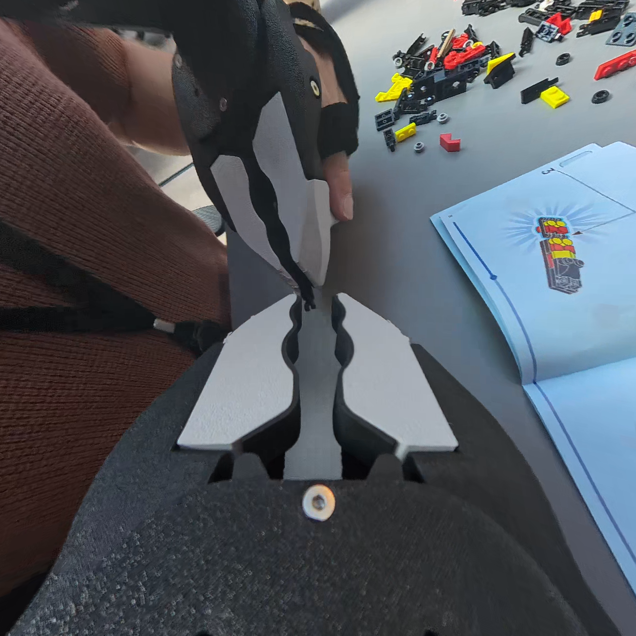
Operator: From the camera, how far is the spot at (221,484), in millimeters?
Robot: roughly 52 millimeters
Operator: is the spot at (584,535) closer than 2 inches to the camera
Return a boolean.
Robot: false
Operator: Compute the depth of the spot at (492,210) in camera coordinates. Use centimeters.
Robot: roughly 17.1 centimeters
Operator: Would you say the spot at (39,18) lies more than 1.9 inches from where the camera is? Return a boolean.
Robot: true
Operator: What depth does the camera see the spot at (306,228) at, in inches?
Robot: roughly 5.4 inches
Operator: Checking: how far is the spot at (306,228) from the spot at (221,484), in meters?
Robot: roughly 0.116 meters
